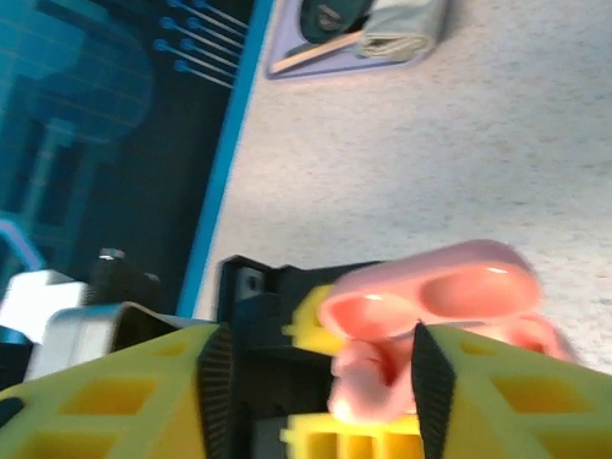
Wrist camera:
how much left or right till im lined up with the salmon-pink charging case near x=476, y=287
40 mm right.
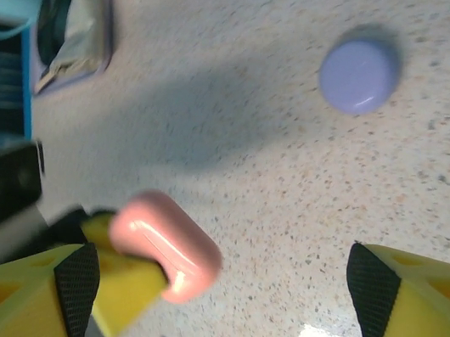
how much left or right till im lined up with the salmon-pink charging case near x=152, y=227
32 mm left.
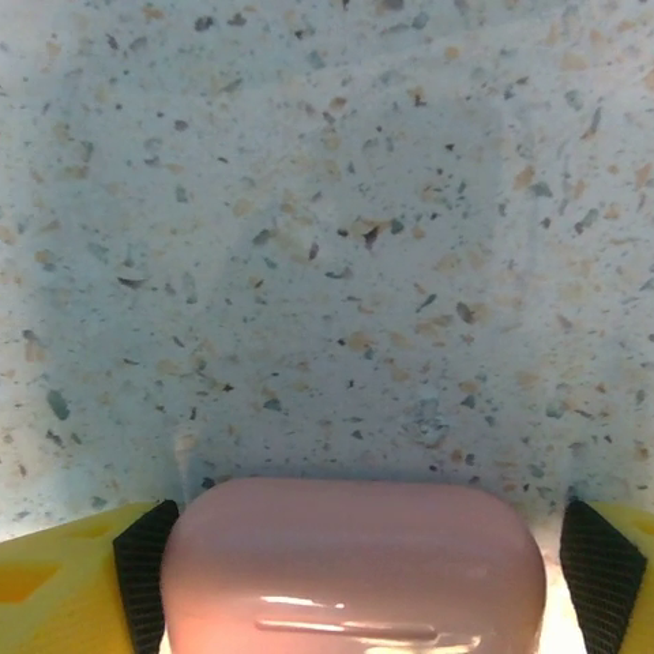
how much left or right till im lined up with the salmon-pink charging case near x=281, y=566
13 mm left.
